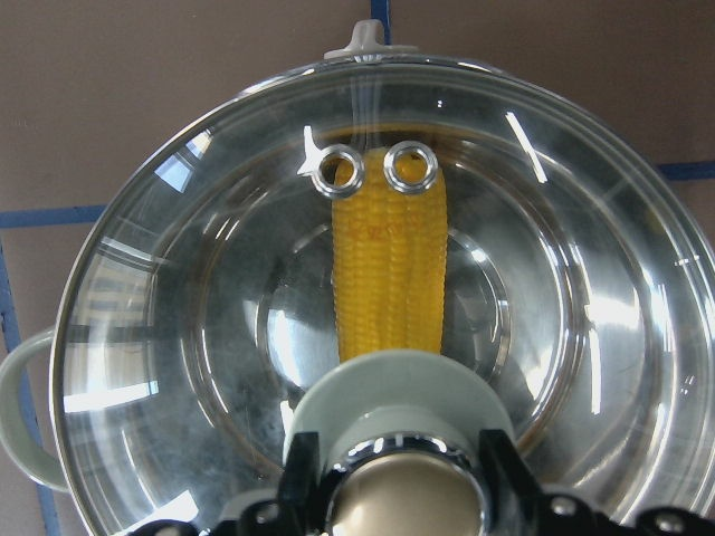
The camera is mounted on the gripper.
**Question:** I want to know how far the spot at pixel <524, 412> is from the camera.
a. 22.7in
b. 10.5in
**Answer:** b

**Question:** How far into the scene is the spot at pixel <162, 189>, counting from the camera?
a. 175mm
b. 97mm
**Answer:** a

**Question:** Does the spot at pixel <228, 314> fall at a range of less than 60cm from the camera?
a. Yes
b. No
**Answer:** a

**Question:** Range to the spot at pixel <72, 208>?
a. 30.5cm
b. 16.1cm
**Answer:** a

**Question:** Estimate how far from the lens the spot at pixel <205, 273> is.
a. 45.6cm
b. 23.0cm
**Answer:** b

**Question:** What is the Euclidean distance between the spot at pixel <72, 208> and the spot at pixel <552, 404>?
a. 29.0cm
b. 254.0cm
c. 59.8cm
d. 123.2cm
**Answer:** a

